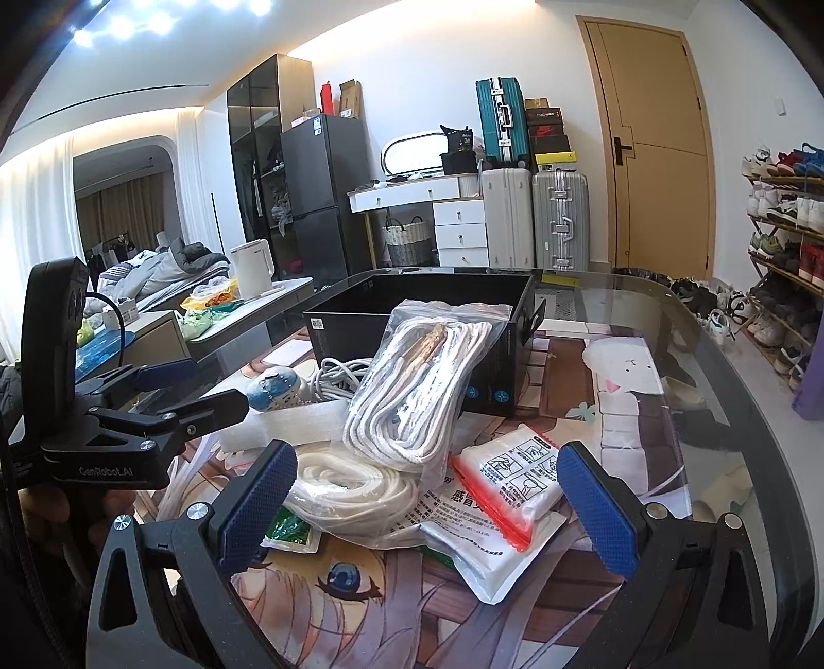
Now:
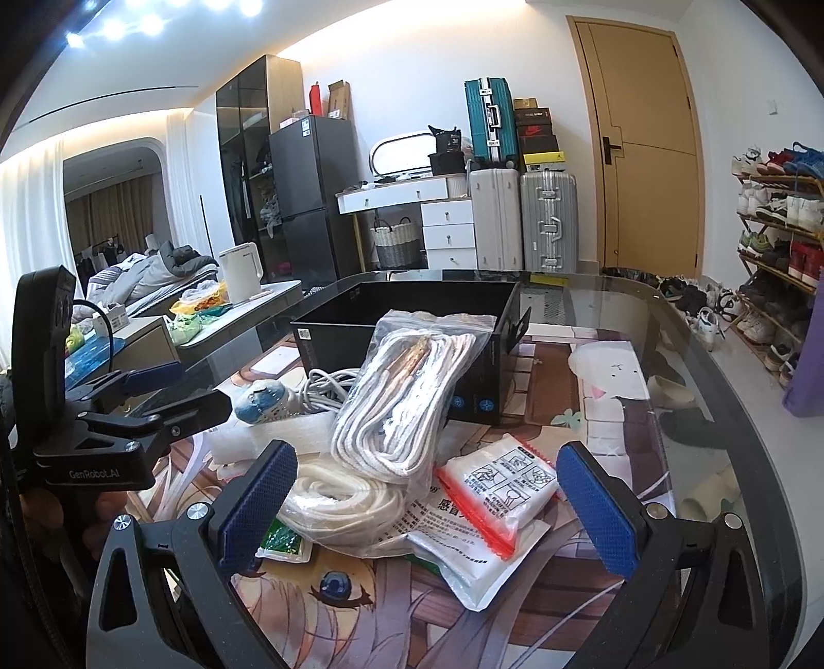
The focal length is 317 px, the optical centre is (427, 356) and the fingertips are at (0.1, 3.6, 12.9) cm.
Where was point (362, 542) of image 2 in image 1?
[373, 531]
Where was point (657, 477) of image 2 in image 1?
[673, 471]
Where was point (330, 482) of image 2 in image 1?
[341, 470]
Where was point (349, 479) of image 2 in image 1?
[361, 467]
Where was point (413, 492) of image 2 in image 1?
[427, 480]
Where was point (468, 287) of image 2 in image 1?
[483, 279]
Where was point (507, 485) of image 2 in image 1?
[523, 474]
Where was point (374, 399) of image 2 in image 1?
[388, 385]
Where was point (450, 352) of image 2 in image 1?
[467, 339]
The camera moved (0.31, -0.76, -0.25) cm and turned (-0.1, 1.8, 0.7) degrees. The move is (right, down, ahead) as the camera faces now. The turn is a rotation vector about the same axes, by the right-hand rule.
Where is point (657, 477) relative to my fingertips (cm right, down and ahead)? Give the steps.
Match in image 1: (673, 471)
Lens distortion: too large to triangulate
Estimated depth: about 15.2 cm
Right of the camera: about 14.8 cm
Down from the camera: about 7.8 cm
From the fingertips = (right, down, depth) - fingertips = (14.8, 7.8, 15.2) - (0.1, 3.6, 12.9) = (14.7, 4.2, 2.3) cm
Is that point where the fingertips would close? no
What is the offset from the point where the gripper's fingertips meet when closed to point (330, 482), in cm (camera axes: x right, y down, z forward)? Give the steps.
Match in image 1: (341, 470)
Lens distortion: too large to triangulate
Estimated depth: about 16.1 cm
Right of the camera: about -5.4 cm
Down from the camera: about 7.0 cm
From the fingertips = (right, down, depth) - fingertips = (-5.4, 7.0, 16.1) - (0.1, 3.6, 12.9) = (-5.5, 3.4, 3.2) cm
Is that point where the fingertips would close? no
